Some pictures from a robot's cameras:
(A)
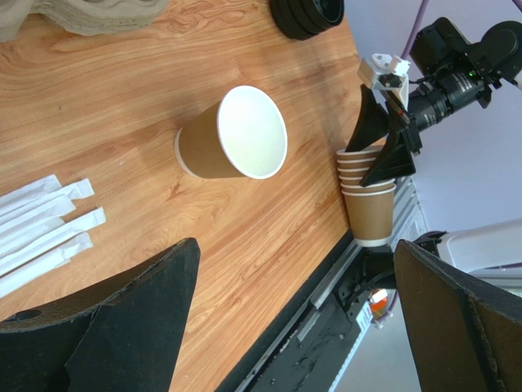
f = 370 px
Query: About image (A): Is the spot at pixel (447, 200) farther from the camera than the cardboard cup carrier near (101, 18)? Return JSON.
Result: {"result": true}
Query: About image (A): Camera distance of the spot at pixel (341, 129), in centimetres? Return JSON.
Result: {"result_cm": 63.7}
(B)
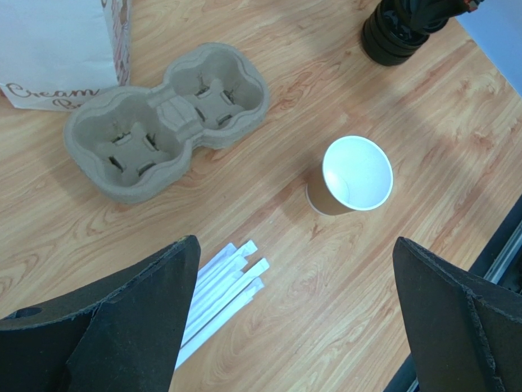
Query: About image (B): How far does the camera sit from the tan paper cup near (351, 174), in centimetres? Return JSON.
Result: {"result_cm": 47.3}
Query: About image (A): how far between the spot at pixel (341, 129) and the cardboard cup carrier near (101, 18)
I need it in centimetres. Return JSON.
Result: {"result_cm": 44.2}
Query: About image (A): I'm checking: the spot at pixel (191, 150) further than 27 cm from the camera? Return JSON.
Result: {"result": true}
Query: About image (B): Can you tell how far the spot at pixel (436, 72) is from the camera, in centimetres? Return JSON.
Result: {"result_cm": 60.6}
